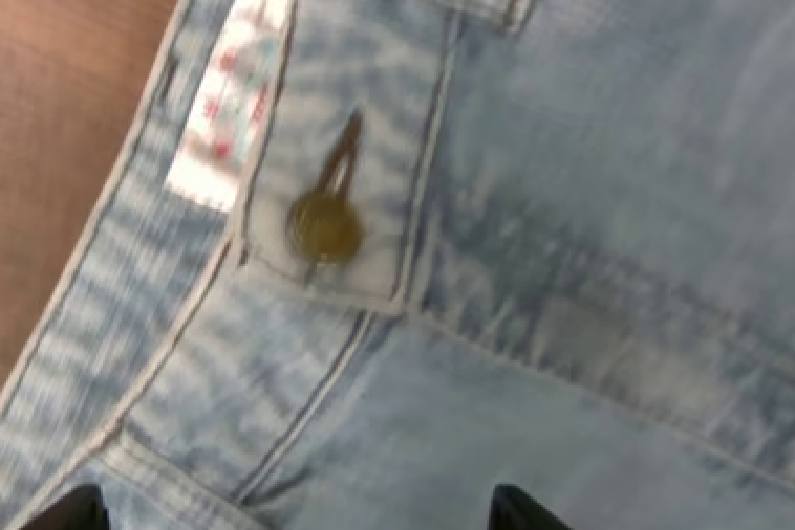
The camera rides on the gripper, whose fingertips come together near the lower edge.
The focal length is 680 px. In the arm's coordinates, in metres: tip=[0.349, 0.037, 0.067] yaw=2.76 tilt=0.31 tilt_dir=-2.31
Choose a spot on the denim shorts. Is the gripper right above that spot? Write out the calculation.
Denim shorts: pixel (640, 321)
Going straight down, the gripper lands at: (265, 359)
Offset right in the picture: about 0.102 m
Offset up in the picture: about 0.009 m
Picture right, in the arm's axes = (cos(yaw), sin(yaw)) = (cos(2.76), sin(2.76)) = (-0.928, 0.372)
Picture up, in the arm's axes = (-sin(yaw), cos(yaw)) = (-0.372, -0.928)
Move = offset right * picture right + offset up * picture up = 0.102 * (-0.928, 0.372) + 0.009 * (-0.372, -0.928) = (-0.098, 0.030) m
Goal = tip + move = (0.349, 0.037) + (-0.098, 0.030) = (0.251, 0.067) m
Length of the move = sqrt((-0.098)^2 + 0.030^2) = 0.102 m
Lined up (within 0.02 m)? 0.102 >= 0.02, so no
